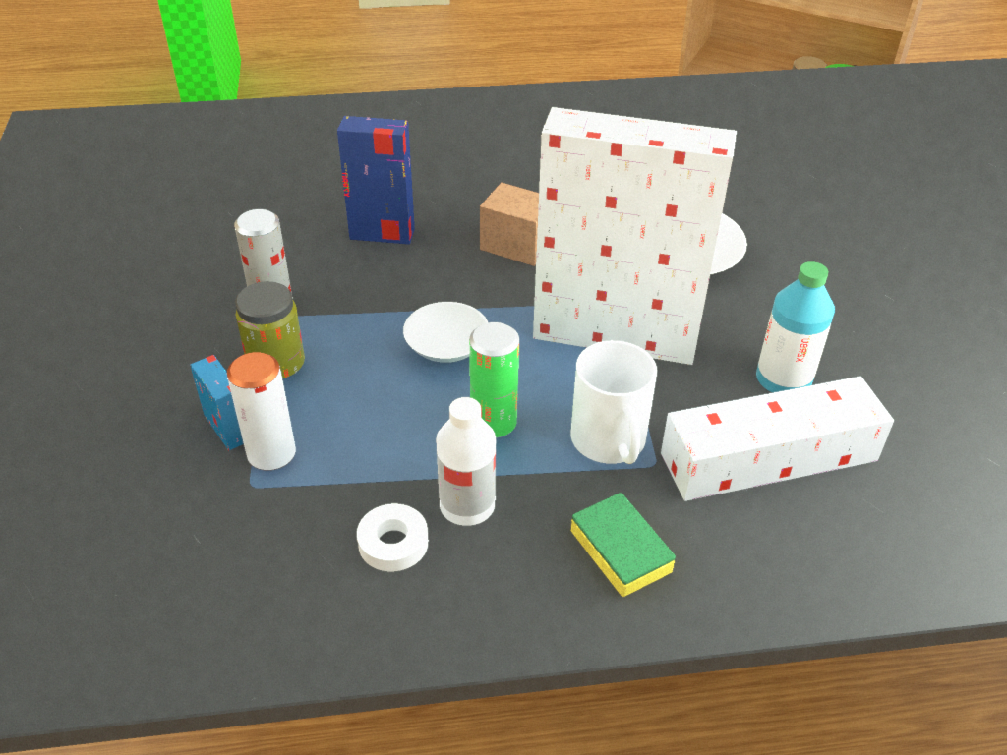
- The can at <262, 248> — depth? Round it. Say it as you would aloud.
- One hundred twenty-two centimetres
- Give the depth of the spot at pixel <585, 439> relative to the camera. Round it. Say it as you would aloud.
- One hundred twelve centimetres
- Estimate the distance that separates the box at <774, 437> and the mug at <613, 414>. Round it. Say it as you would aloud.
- Seventeen centimetres
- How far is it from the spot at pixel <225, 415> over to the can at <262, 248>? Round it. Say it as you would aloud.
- Twenty-three centimetres
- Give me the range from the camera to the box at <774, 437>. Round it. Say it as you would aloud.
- One hundred seven centimetres
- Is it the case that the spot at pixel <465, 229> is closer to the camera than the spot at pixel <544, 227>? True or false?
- False
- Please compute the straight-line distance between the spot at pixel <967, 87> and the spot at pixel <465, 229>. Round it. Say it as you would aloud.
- Ninety-six centimetres
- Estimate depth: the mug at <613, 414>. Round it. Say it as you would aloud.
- One hundred seven centimetres
